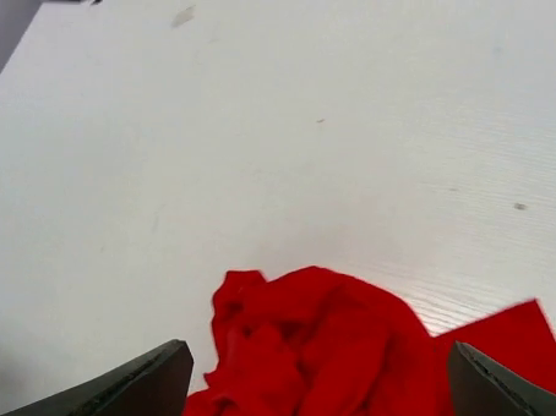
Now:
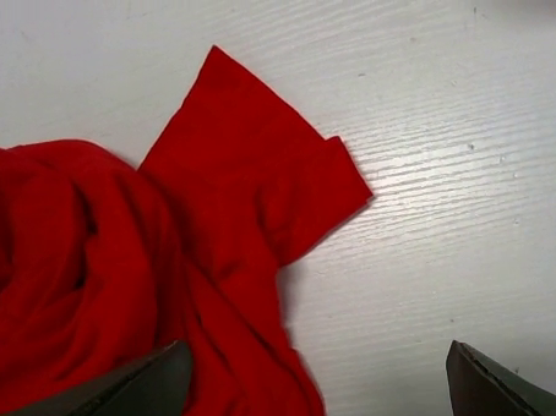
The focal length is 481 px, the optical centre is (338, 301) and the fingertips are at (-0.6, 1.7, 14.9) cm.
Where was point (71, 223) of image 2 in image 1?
[380, 357]
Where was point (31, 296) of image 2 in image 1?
[342, 401]
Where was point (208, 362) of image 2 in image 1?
out of view
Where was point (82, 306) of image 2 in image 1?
out of view
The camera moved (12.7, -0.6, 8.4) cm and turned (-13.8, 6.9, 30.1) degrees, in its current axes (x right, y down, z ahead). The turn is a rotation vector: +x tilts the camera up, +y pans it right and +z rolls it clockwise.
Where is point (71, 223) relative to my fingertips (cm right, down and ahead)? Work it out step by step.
In image 1: (380, 357)
Lens distortion: small
Corrected for the turn = (380, 357) rotated by (13.8, -6.9, -30.1) degrees = (317, 232)
Parallax in x = 317 - 71 = 246 px
Pixels from centre = 317 - 338 = -21 px
Depth = (focal length * move right - pixels from centre * move ahead) / parallax = (481 * 12.7 - (-21) * 8.4) / 246 = (6108.7 - (-176.4)) / 246 = 6285.1 / 246 = 25.5 cm
Right of the camera ~ -14.3 cm
Down from the camera ~ -4.2 cm
Offset = (right, down, depth) - fingertips = (-14.3, -4.2, 25.5) - (-0.6, 1.7, 14.9) = (-13.7, -5.9, 10.6) cm
Between the fingers? no
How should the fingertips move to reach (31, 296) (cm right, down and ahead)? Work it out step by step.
In image 1: (342, 401)
Lens distortion: small
Corrected for the turn = (342, 401) rotated by (13.8, -6.9, -30.1) degrees = (306, 289)
Parallax in x = 306 - 31 = 275 px
Pixels from centre = 306 - 338 = -32 px
Depth = (focal length * move right - pixels from centre * move ahead) / parallax = (481 * 12.7 - (-32) * 8.4) / 275 = (6108.7 - (-268.8)) / 275 = 6377.5 / 275 = 23.2 cm
Right of the camera ~ -15.0 cm
Down from the camera ~ -0.2 cm
Offset = (right, down, depth) - fingertips = (-15.0, -0.2, 23.2) - (-0.6, 1.7, 14.9) = (-14.4, -1.9, 8.3) cm
Between the fingers? no
